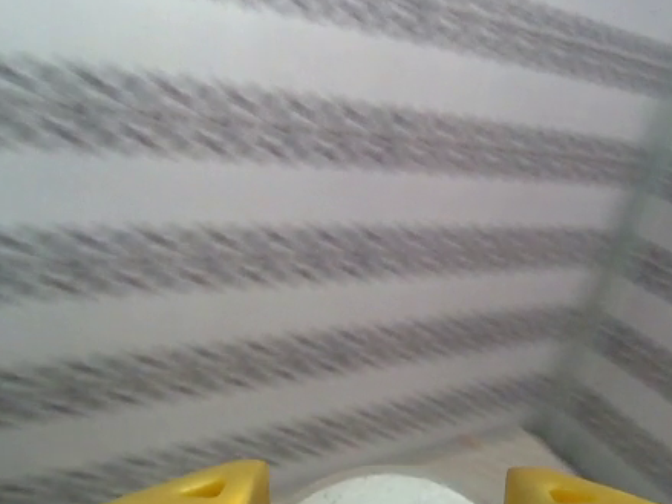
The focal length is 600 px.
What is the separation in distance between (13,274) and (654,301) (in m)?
0.83

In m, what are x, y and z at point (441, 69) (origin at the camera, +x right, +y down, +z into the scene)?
(0.112, -0.191, 0.634)

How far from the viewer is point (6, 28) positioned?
17.49 inches

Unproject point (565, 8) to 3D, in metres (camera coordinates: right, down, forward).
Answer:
(0.262, -0.278, 0.676)

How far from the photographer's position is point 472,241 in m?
0.77

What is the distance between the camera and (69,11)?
458 millimetres

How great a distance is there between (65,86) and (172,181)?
114mm

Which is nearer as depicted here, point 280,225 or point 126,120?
point 126,120

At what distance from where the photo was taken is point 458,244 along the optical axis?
2.490 ft

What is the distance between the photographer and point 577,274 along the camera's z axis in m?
0.91

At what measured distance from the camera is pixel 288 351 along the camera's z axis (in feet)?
2.30

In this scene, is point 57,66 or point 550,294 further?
point 550,294

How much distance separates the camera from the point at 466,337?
0.85m

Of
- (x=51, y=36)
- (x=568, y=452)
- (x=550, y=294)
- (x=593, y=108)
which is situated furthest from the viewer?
(x=568, y=452)

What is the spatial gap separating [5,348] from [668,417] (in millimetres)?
863

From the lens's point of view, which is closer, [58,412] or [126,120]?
[126,120]

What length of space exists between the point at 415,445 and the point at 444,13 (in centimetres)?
60.9

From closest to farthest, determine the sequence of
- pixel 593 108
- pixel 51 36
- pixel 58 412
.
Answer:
1. pixel 51 36
2. pixel 58 412
3. pixel 593 108

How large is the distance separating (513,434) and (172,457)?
584 millimetres

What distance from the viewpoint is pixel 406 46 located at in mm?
602

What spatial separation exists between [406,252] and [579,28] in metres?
0.33

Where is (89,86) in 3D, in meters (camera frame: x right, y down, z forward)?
(-0.190, -0.128, 0.485)

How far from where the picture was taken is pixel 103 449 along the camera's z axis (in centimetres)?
63.6
